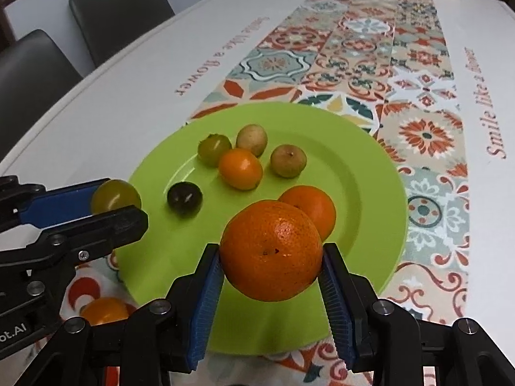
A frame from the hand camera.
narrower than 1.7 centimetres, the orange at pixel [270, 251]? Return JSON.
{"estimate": false}
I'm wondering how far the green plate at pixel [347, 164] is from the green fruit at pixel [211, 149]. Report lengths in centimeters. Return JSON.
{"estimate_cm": 11.0}
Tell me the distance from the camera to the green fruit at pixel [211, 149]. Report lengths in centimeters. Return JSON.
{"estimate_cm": 24.0}
